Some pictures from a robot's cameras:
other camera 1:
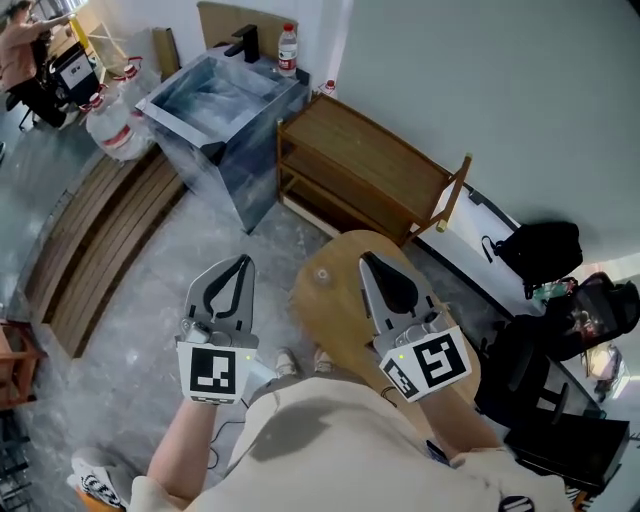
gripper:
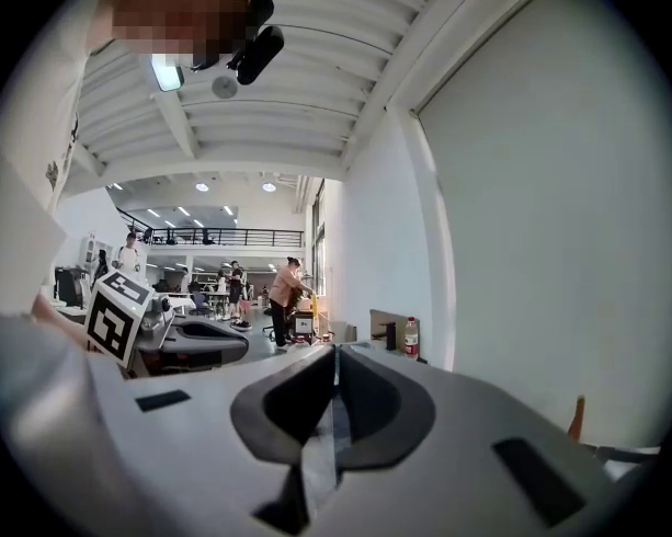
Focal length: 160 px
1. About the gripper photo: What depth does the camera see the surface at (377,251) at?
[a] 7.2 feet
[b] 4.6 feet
b
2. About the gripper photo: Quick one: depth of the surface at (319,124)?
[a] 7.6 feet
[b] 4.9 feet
b
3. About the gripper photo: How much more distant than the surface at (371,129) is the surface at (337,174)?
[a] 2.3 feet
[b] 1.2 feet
a
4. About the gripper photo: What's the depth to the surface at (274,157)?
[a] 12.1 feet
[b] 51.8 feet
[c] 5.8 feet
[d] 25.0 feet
c
